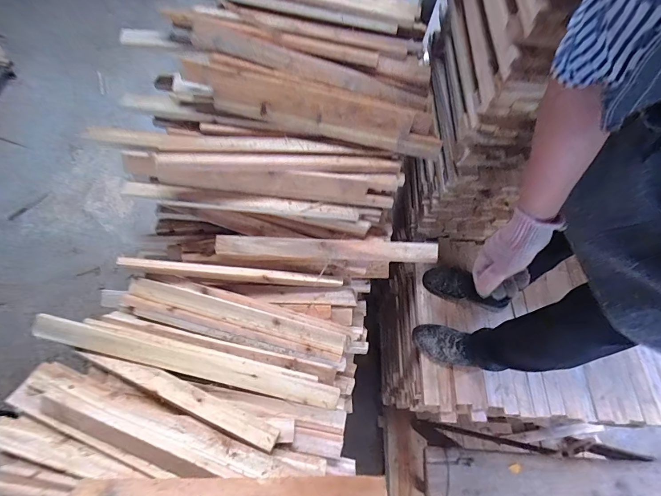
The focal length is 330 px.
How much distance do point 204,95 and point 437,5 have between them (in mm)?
616

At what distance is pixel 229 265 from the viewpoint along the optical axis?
75.6 cm

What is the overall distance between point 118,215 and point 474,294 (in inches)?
81.63

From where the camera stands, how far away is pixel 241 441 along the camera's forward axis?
1.954 feet

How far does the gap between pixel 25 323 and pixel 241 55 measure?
80.08 inches

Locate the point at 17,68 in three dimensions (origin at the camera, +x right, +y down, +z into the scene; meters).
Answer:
(-1.926, -1.102, 1.998)

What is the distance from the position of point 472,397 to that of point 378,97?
2.675ft

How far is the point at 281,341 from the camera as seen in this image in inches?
28.91

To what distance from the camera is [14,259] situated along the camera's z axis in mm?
1846

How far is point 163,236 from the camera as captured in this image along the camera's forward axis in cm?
76.7

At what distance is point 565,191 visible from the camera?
0.434 metres

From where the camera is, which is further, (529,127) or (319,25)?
(319,25)

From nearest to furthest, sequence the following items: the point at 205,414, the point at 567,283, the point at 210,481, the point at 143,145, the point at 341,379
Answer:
the point at 210,481, the point at 205,414, the point at 143,145, the point at 341,379, the point at 567,283

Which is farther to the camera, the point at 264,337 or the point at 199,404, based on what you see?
the point at 264,337

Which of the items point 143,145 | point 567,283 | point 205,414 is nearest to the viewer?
point 205,414

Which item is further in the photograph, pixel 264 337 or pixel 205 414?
pixel 264 337

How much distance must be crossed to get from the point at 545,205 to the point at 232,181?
1.833ft

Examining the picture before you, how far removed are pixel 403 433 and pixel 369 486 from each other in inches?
43.93

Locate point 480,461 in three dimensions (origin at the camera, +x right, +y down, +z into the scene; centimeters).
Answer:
(49.7, 70.5, 107.8)

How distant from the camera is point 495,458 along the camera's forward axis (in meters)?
1.093

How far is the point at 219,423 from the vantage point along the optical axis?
61.0 cm

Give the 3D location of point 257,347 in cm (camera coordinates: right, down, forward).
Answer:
(-16.3, 22.2, 72.2)

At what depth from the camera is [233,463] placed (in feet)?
1.854
